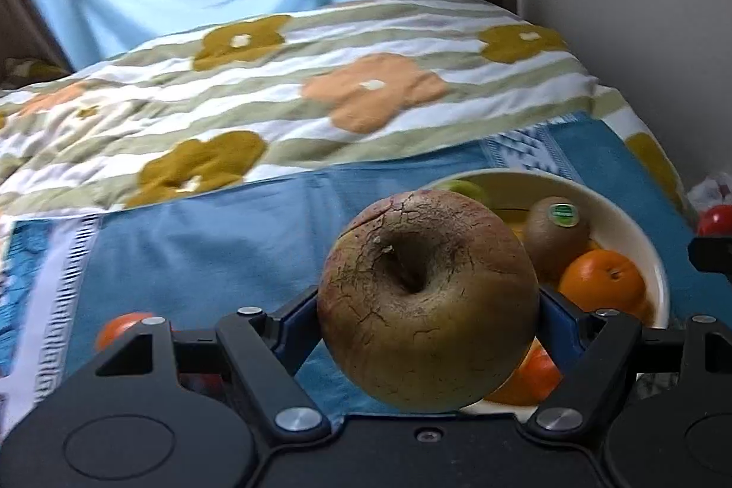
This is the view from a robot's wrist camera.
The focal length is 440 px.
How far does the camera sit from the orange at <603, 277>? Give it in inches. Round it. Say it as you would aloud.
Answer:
Ten inches
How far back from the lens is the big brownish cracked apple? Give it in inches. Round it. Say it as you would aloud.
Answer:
Five inches
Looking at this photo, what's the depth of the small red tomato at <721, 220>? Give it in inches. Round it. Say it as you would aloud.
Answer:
Seven inches
